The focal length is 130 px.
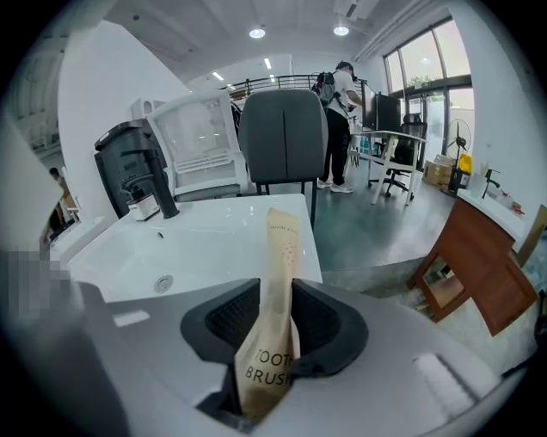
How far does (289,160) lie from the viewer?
1.891 feet

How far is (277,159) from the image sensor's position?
575 millimetres

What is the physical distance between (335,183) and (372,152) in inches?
33.94

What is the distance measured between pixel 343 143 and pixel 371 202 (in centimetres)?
72.2

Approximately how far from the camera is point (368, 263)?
0.676m

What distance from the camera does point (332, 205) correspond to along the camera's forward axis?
1.284 m

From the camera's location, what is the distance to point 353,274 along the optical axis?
0.655 m

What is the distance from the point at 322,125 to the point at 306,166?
204mm

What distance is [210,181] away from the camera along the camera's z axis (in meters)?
0.658

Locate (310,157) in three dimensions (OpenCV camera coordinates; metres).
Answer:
(0.178, -0.288, 0.566)

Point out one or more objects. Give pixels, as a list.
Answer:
- toothbrush packet (278, 248)

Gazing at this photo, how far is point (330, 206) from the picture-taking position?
1.270m

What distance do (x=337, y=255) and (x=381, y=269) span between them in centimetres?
30.2

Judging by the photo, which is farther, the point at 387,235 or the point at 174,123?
the point at 387,235

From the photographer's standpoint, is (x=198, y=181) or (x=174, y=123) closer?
(x=174, y=123)

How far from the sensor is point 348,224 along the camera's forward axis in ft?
3.279

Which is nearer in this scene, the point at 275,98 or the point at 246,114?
the point at 275,98

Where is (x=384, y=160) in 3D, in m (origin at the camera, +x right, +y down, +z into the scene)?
(1.322, -0.690, 1.176)
